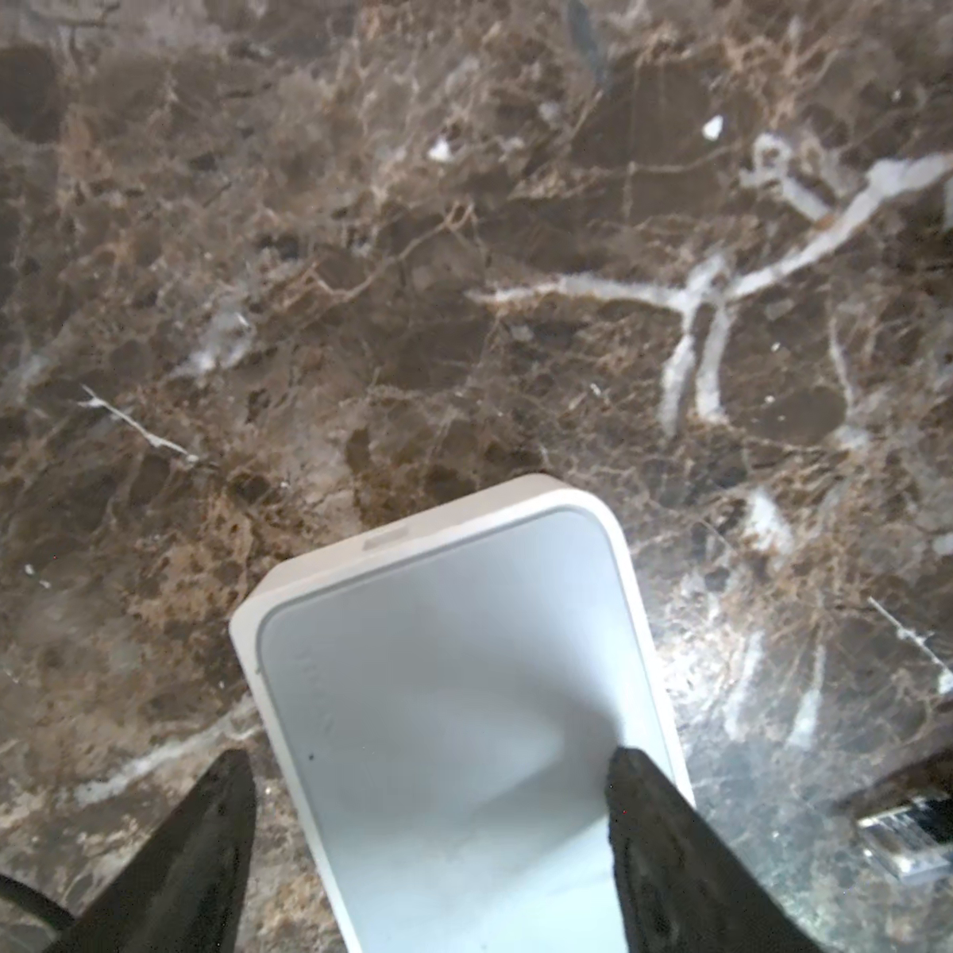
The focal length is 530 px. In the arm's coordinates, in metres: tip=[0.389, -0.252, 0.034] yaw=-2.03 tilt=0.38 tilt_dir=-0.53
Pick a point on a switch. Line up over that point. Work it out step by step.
Switch: pixel (449, 628)
Where the gripper would land: (424, 781)
Error right in the picture ≈ 0.005 m
Error up in the picture ≈ 0.026 m
Picture right, in the arm's axes = (cos(yaw), sin(yaw)) = (cos(-2.03), sin(-2.03)) = (-0.443, -0.896)
Picture up, in the arm's axes = (-sin(yaw), cos(yaw)) = (0.896, -0.443)
Move = error right · picture right + error up · picture up = 0.005 · (-0.443, -0.896) + 0.026 · (0.896, -0.443) = (0.021, -0.016) m
New position = tip + move = (0.389, -0.252) + (0.021, -0.016) = (0.410, -0.268) m
Distance to move = √(0.021² + (-0.016)²) = 0.026 m
Lined up already (within 0.02 m)? 0.026 ≥ 0.02, so no
